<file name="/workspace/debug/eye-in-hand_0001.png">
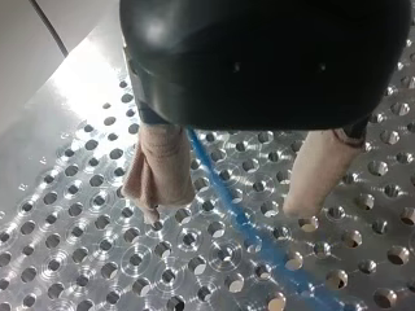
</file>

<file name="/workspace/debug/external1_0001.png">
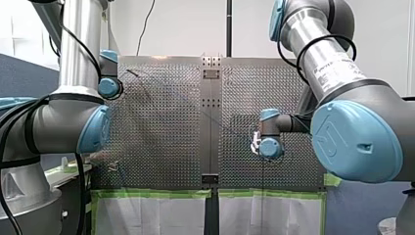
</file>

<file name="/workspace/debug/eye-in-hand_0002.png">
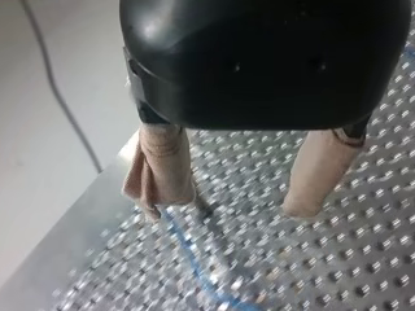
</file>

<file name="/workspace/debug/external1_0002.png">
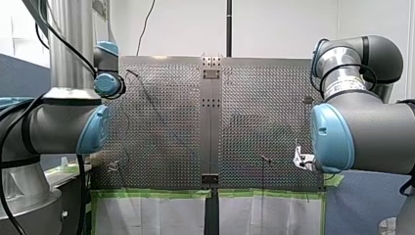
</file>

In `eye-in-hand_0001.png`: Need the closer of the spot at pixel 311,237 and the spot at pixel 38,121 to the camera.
the spot at pixel 311,237
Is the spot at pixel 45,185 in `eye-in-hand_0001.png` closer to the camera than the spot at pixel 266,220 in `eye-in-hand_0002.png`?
yes
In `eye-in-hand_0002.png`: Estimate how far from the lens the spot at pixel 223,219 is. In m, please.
0.327 metres
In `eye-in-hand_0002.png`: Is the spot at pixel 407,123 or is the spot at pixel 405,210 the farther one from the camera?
the spot at pixel 407,123
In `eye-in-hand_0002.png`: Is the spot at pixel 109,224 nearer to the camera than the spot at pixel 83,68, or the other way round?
the spot at pixel 109,224
